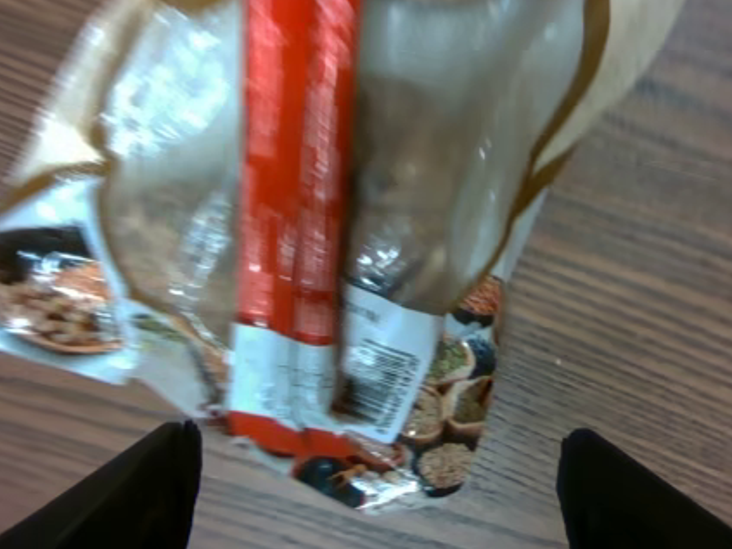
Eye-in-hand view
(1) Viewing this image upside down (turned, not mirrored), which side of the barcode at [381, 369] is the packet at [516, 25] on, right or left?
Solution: left
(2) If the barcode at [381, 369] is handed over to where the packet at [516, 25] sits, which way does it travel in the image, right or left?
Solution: right
